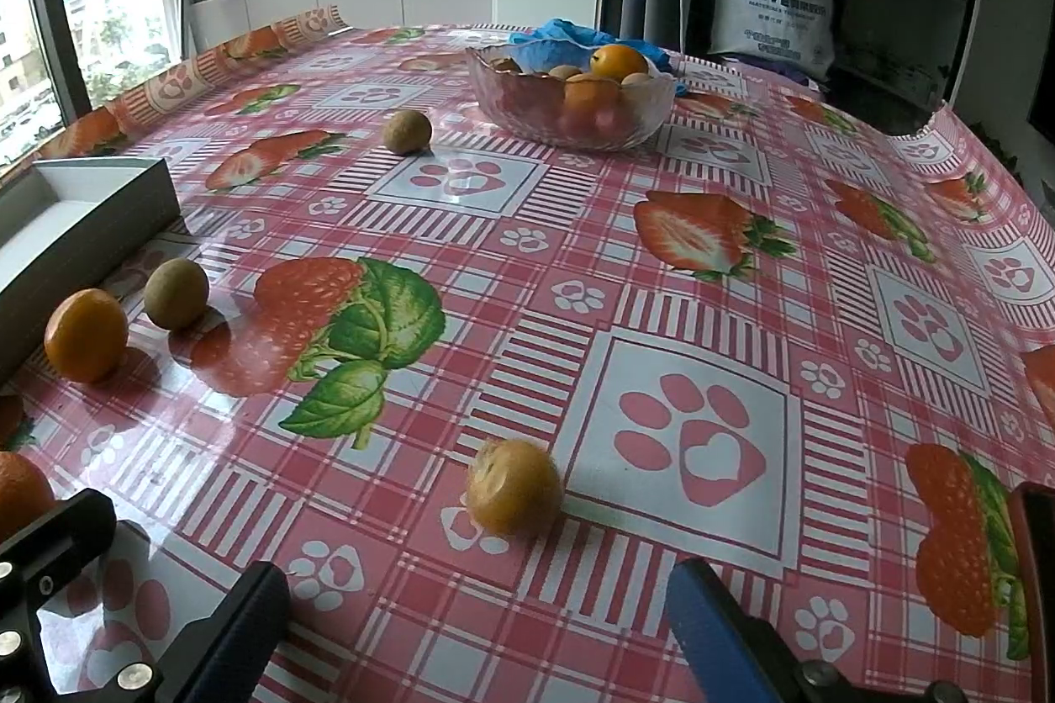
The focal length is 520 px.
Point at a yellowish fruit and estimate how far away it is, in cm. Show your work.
Location: (514, 490)
Edges: (466, 487), (561, 487)
Span in the image = 561 - 466 = 95 px
True span ≈ 2.2 cm
Depth = focal length × true span / span in the image = 520 × 2.2 / 95 = 12.0 cm
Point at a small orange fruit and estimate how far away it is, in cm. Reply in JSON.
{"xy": [89, 326], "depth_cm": 14.5}
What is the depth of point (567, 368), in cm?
16.0
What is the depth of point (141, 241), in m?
0.22
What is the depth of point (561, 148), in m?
0.27
